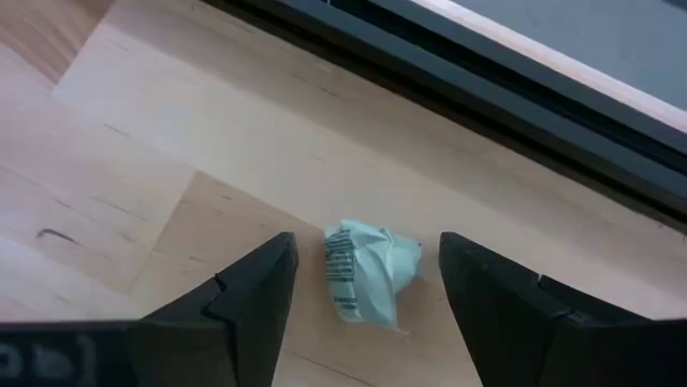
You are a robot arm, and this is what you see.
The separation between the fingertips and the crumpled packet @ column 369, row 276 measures 1 in.
